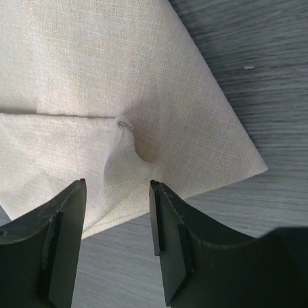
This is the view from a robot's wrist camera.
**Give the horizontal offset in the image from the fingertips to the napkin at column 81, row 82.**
left: 1.0 in

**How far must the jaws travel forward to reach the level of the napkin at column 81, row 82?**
2.8 in

